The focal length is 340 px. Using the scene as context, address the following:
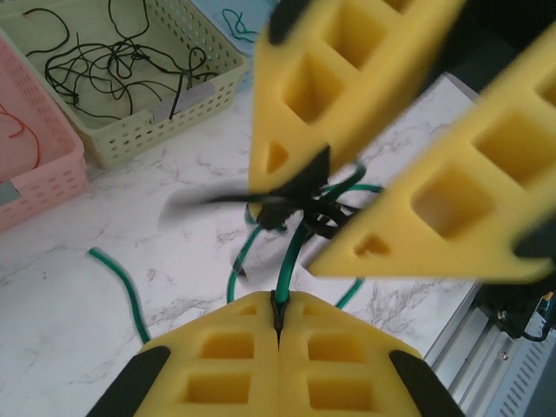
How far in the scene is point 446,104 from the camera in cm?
61.6

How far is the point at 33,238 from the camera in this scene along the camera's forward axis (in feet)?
1.119

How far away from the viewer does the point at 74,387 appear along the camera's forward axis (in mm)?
300

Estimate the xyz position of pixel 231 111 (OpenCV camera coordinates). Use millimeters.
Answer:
(-63, -135, 477)

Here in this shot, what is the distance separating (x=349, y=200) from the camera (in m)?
0.465

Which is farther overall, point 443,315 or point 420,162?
point 443,315

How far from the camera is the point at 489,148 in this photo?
0.191 ft

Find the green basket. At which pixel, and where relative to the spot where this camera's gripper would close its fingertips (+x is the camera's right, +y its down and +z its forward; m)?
(164, 122), offset (-0.129, -0.128, 0.292)

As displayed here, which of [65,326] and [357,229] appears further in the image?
[65,326]

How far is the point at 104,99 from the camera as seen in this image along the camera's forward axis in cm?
42.4

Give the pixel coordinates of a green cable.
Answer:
[293, 248]

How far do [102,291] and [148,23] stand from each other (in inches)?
15.05

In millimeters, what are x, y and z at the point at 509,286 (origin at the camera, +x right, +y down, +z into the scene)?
(313, 105, 450)

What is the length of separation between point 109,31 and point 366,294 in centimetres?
49.7

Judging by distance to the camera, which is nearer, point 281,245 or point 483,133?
point 483,133

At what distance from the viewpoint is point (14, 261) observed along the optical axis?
0.328 metres

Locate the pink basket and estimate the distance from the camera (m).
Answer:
(44, 182), 0.310 m

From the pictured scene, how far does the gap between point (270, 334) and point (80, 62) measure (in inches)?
19.53

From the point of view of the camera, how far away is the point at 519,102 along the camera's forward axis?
4.9 centimetres

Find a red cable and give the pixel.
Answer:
(22, 129)

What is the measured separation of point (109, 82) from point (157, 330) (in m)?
0.318
